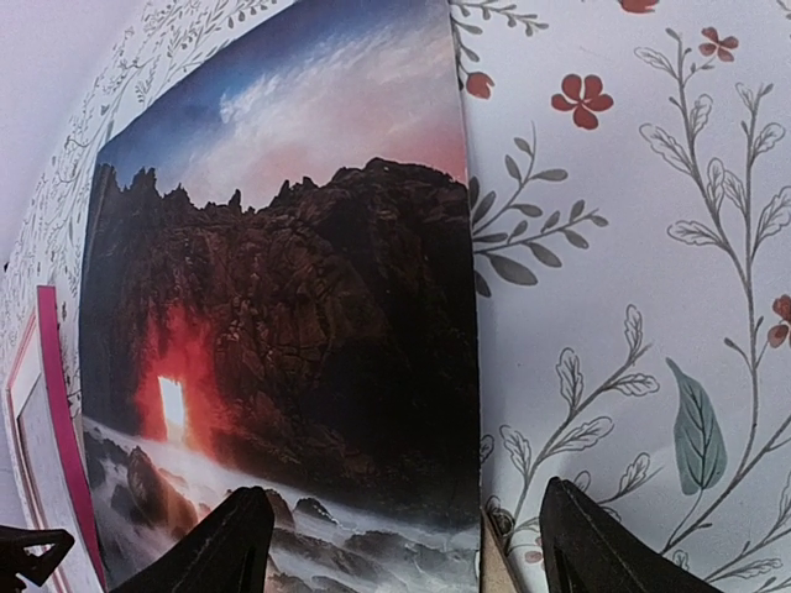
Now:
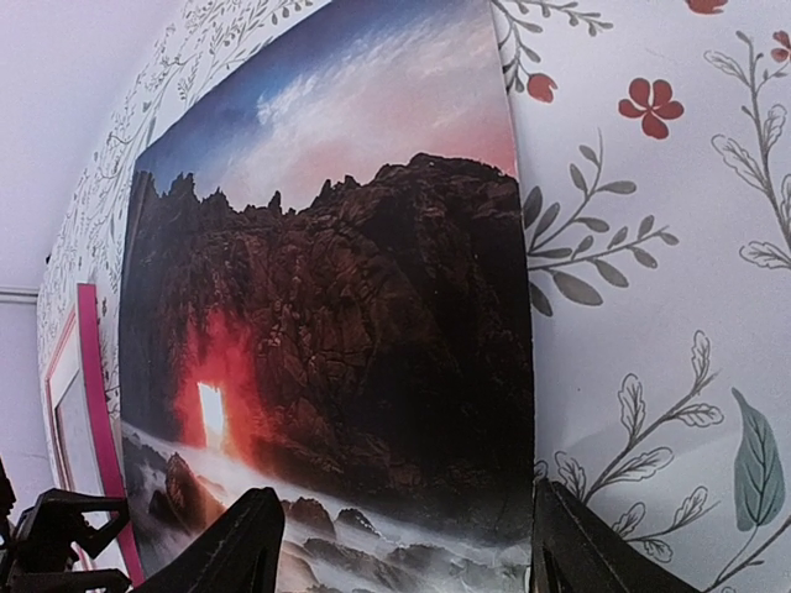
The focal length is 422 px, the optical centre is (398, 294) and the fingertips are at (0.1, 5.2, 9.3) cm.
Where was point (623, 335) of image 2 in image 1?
[558, 312]
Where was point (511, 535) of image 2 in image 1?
[460, 521]
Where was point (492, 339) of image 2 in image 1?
[440, 336]
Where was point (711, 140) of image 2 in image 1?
[639, 128]
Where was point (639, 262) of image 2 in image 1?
[571, 243]
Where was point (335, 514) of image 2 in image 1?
[293, 503]
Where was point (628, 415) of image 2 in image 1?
[567, 387]
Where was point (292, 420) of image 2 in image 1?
[250, 413]
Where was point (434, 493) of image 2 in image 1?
[387, 481]
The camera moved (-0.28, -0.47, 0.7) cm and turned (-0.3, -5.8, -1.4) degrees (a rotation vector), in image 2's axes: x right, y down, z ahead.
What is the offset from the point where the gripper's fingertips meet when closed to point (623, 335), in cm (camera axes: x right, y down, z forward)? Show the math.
Match in image 1: (558, 312)
Lens distortion: too large to triangulate
Estimated depth ~ 8.9 cm
Right of the camera ~ 5.3 cm
Down from the camera ~ 1.0 cm
From the fingertips = (right, down, depth) - fingertips = (5.3, 1.0, 8.9) - (0.1, 5.2, 9.3) = (5.2, -4.2, -0.4) cm
Would the fingertips close on that exact spot? no
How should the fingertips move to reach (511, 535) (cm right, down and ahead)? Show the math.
Match in image 1: (460, 521)
Lens distortion: too large to triangulate
Estimated depth ~ 9.8 cm
Right of the camera ~ 3.0 cm
Down from the camera ~ 6.5 cm
From the fingertips = (right, down, depth) - fingertips = (3.0, 6.5, 9.8) - (0.1, 5.2, 9.3) = (2.9, 1.3, 0.5) cm
Would the fingertips close on that exact spot? maybe
